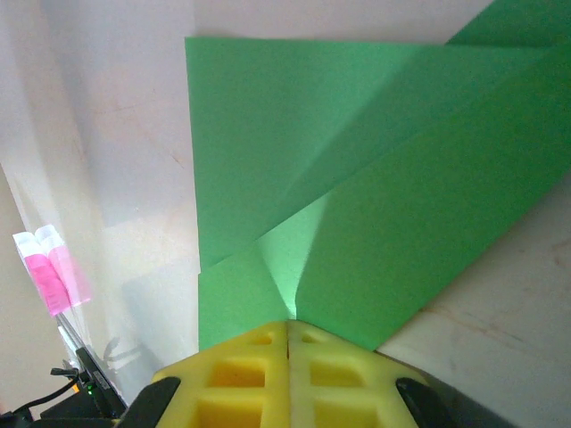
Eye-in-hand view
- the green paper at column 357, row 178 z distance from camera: 6.4 centimetres
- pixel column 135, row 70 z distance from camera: 11.6 centimetres
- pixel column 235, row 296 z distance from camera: 11.0 centimetres
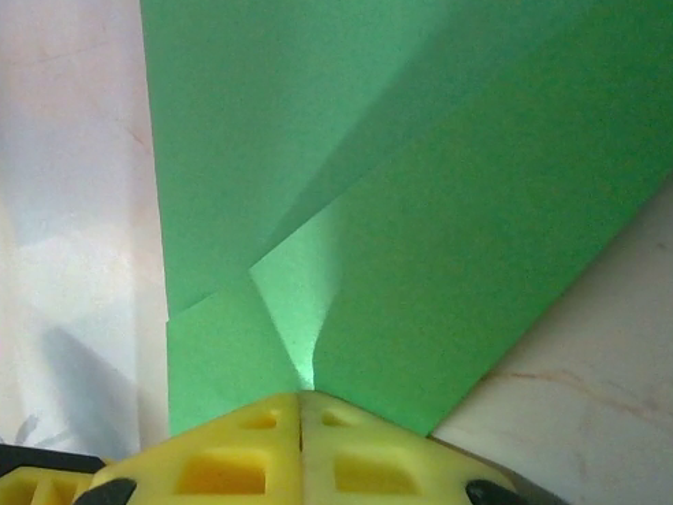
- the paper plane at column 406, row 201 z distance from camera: 6.5 centimetres
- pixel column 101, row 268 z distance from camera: 14.3 centimetres
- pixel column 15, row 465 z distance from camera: 15.6 centimetres
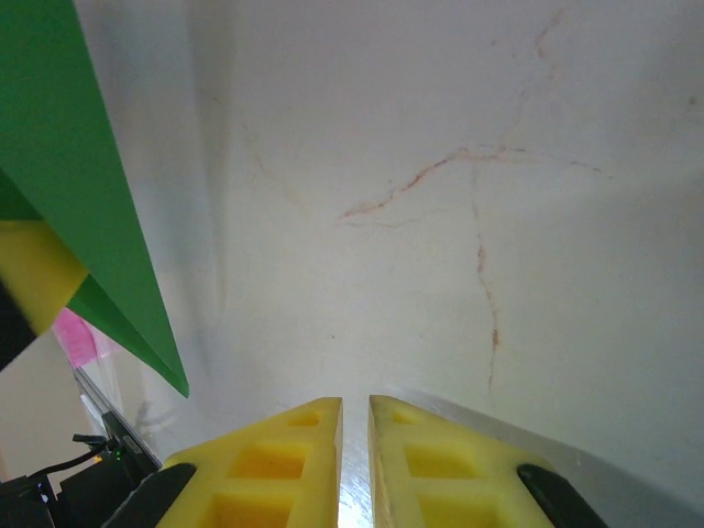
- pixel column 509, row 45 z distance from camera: 6.6 centimetres
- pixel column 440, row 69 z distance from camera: 7.5 centimetres
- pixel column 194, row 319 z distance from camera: 20.2 centimetres
